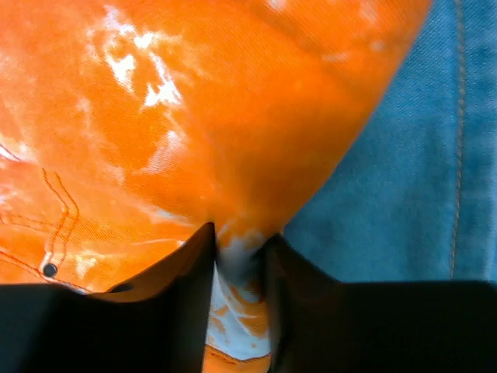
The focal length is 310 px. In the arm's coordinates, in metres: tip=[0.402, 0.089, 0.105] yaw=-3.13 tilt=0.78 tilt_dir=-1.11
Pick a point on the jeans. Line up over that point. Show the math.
Jeans: pixel (406, 209)
Spot straight below the gripper: (239, 228)
Gap right in the image ≈ 0.072 m
Gap up in the image ≈ 0.015 m
Image right, in the arm's axes = (cos(yaw), sin(yaw)) = (cos(-3.13), sin(-3.13)) = (-1.000, -0.012)
Image up, in the arm's axes = (-sin(yaw), cos(yaw)) = (0.012, -1.000)
Move = gap right × image right + gap up × image up = 0.072 × (-1.000, -0.012) + 0.015 × (0.012, -1.000) = (-0.072, -0.016) m
Goal = tip + move = (0.402, 0.089) + (-0.072, -0.016) = (0.330, 0.073) m
Distance to move = √((-0.072)² + (-0.016)²) = 0.074 m
Already lined up (within 0.02 m)? 0.074 ≥ 0.02, so no
